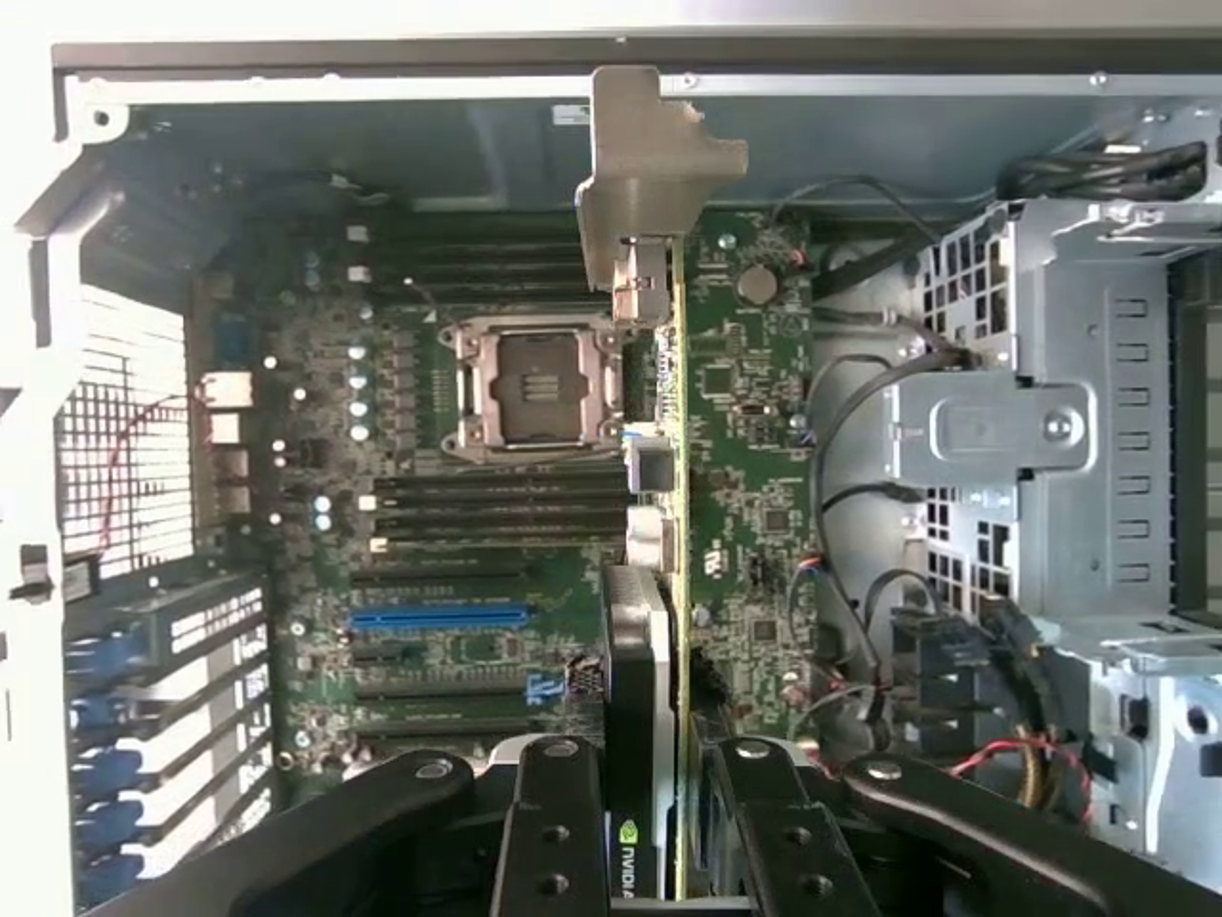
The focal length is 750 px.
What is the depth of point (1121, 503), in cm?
32.0
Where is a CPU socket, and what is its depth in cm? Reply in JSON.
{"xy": [541, 377], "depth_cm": 38.8}
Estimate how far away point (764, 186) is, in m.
0.361
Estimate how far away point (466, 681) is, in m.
0.393
